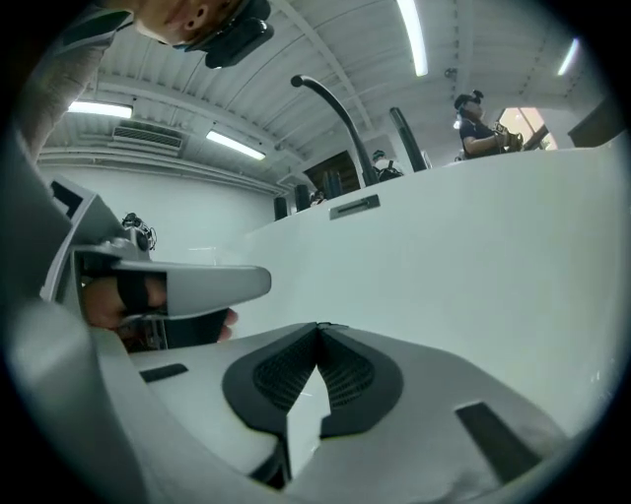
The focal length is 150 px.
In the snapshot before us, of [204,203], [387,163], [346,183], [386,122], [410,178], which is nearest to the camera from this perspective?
[410,178]

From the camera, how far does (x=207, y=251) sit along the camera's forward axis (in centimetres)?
65.5

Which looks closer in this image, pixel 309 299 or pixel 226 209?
pixel 309 299

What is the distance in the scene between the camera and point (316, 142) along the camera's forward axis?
2873 mm

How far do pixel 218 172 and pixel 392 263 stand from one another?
12.209 feet

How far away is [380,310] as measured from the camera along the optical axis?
10.32 inches

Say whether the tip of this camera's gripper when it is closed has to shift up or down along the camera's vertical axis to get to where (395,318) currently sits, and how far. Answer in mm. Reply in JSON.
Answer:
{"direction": "down", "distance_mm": 78}

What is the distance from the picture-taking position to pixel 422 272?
22.0 centimetres

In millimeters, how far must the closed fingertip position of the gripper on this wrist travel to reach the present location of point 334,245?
224

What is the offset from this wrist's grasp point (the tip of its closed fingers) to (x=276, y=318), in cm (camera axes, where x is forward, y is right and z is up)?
(32.2, -11.5, -16.4)

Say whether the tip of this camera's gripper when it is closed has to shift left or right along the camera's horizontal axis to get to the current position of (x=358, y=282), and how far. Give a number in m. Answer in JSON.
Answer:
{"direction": "right", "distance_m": 0.092}

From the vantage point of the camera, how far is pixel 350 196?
296 millimetres

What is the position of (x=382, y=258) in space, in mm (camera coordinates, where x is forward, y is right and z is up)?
(261, 123, -18)

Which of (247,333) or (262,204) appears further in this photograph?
(262,204)

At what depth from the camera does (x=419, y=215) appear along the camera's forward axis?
8.74 inches

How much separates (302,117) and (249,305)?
305.1 cm

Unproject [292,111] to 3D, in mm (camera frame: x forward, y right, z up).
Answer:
(1976, -399, 2340)

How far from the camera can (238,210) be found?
11.278ft

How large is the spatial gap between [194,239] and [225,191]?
1.41 meters

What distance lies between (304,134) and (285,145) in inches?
17.64

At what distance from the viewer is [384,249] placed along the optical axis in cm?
25.9

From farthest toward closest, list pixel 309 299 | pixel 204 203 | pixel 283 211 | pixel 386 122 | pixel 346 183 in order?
pixel 346 183 > pixel 204 203 > pixel 386 122 > pixel 283 211 > pixel 309 299

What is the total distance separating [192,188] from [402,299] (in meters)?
3.90

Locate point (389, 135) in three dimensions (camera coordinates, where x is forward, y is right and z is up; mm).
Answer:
(2242, 1409, 2164)

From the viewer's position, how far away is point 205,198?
2773 mm

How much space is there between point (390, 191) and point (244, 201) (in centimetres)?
408.4
